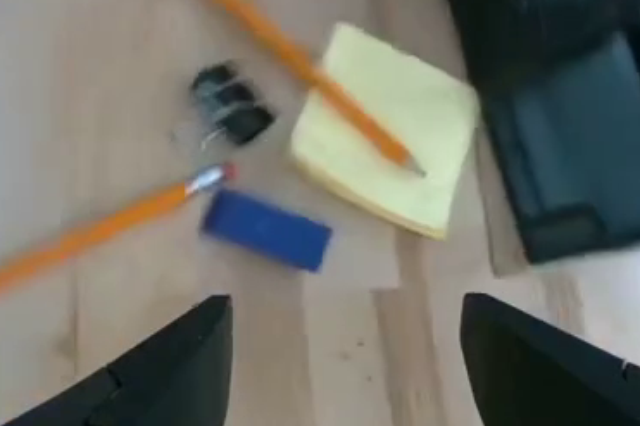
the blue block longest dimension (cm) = 4.8
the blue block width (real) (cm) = 1.9
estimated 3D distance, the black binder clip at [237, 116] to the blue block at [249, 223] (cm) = 4.3
